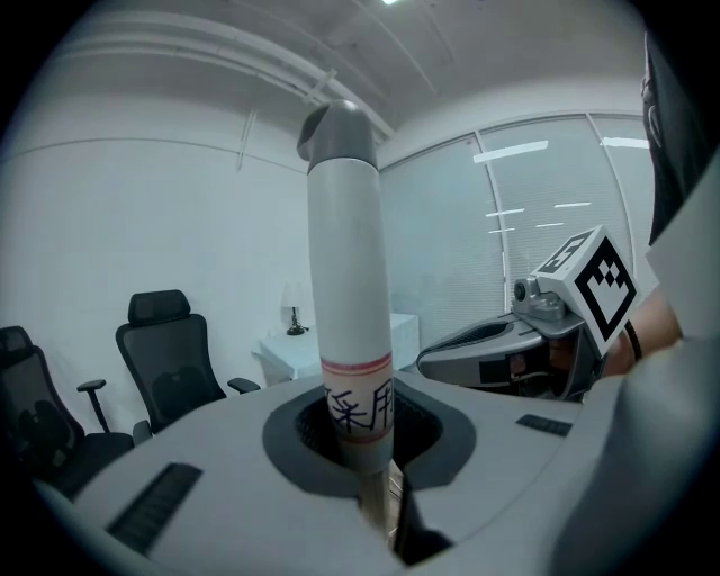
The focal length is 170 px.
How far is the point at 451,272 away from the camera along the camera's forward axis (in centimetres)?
137.8

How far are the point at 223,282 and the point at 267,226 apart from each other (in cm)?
50.7

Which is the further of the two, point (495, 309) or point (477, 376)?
point (495, 309)

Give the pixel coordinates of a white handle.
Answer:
(347, 281)

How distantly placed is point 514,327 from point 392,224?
5.851 ft

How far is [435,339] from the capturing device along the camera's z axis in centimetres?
148.7

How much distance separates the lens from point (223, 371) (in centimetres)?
84.7

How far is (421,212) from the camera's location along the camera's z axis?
5.010 ft

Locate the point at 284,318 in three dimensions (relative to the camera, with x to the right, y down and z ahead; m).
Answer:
(-0.587, 0.251, 1.207)

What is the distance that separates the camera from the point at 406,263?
1.658 metres

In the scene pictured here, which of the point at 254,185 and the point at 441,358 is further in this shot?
the point at 254,185

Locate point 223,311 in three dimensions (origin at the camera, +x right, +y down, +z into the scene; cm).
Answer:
(-87.0, 16.0, 89.2)

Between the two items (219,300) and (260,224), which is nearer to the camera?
(219,300)

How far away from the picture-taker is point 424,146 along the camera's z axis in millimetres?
1381

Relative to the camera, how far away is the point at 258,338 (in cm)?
105.0

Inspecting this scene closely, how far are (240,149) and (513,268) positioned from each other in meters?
2.256

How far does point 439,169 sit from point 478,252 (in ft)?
2.885

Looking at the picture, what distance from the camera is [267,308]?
1117 millimetres
